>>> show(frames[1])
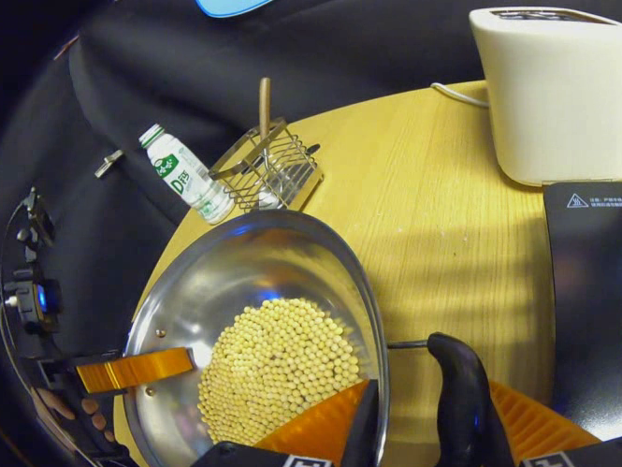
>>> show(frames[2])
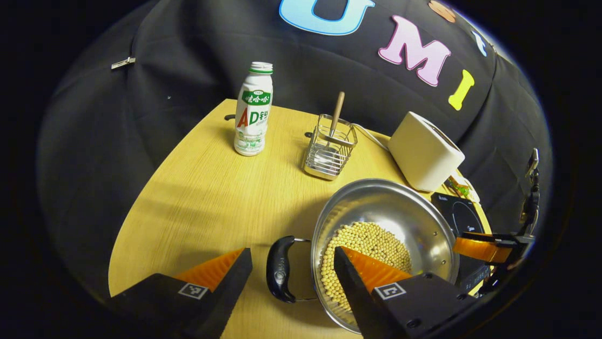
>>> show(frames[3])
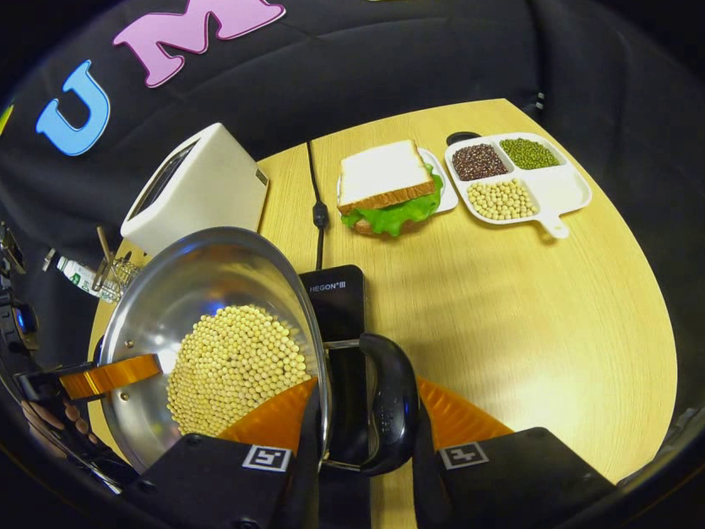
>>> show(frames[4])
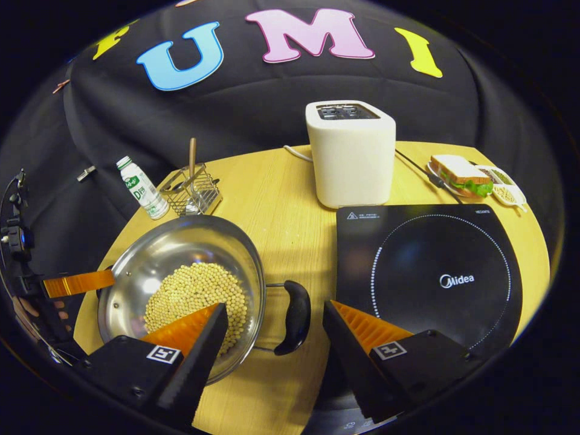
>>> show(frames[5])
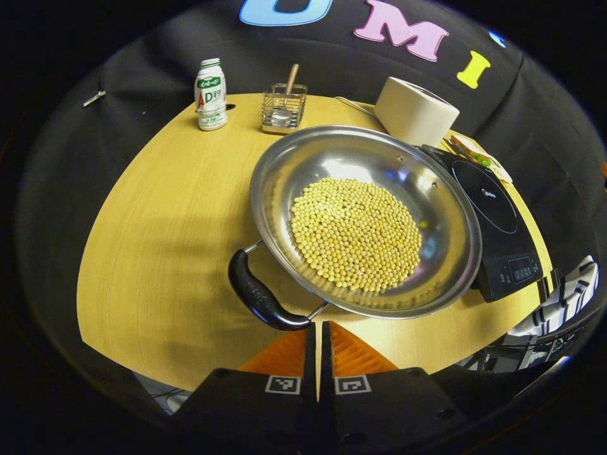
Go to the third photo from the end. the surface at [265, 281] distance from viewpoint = 0.206 m
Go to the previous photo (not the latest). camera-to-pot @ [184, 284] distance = 0.250 m
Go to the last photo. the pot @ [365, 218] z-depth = 0.252 m
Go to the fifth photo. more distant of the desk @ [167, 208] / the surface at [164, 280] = the desk @ [167, 208]
